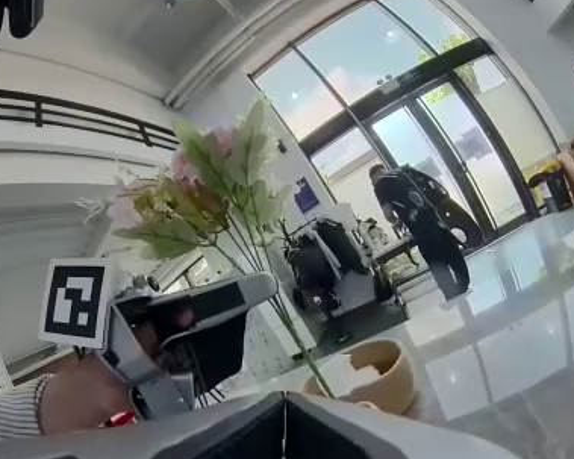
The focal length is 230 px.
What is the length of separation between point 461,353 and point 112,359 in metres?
0.539

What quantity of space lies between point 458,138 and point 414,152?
0.723 meters

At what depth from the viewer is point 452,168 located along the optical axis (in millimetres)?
3037

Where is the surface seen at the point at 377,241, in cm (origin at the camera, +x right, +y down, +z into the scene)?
(110.8, 12.3, 270.3)

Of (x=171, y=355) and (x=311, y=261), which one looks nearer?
(x=171, y=355)

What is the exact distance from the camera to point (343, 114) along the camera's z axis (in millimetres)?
3580

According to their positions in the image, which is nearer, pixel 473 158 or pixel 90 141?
pixel 90 141

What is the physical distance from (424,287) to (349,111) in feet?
9.338

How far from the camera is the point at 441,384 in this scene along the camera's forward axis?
298mm

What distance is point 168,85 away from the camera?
12.529 ft

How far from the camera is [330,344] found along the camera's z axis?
105.38 inches

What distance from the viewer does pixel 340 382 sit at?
0.346m

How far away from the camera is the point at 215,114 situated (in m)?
4.050

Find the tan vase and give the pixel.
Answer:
(383,380)

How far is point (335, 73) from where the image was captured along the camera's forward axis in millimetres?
3669

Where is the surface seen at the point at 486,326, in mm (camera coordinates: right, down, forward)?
(436, 186, 370)

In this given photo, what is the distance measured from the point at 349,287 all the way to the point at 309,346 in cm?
100.7

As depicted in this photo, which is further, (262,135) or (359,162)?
(359,162)
